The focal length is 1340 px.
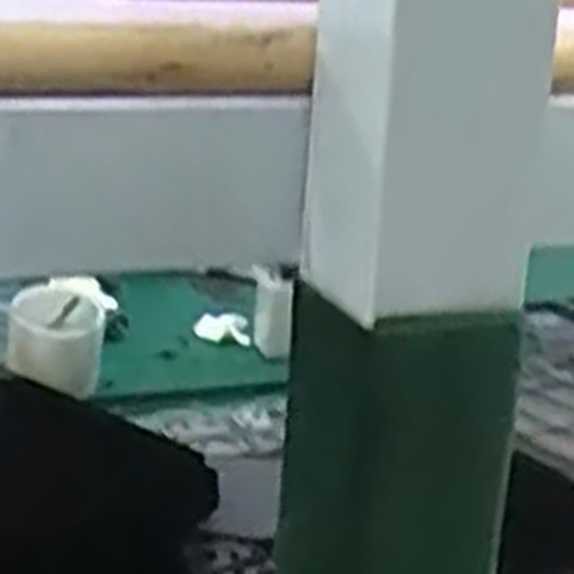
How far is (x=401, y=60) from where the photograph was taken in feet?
0.92

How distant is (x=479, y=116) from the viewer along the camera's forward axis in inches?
11.48

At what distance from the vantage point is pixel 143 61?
0.981 ft

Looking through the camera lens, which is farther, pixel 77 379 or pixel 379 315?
pixel 77 379

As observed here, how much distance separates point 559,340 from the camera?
1.33 metres

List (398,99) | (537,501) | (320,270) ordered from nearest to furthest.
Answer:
(398,99) → (320,270) → (537,501)

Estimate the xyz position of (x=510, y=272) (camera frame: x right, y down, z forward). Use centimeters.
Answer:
(5.2, -0.3, 31.0)

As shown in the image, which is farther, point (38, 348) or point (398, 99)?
point (38, 348)

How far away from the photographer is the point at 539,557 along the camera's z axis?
1.12 m

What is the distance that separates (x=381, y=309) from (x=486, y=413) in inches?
1.56

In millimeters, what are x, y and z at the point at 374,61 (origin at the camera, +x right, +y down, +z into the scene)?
(19, -48, 286)

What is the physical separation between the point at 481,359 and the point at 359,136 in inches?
2.30

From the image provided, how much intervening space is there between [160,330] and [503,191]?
3.973 ft

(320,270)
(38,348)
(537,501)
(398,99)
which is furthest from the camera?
(38,348)

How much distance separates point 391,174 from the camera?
0.946ft

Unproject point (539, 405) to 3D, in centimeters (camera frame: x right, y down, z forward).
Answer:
(21.6, 10.1, 114.5)

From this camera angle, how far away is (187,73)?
0.31m

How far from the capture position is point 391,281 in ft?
0.97

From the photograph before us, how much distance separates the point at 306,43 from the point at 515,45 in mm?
53

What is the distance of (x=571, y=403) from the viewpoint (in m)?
1.16

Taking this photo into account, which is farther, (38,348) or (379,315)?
(38,348)

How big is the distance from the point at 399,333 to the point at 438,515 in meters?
0.05

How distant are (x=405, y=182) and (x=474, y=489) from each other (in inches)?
3.17
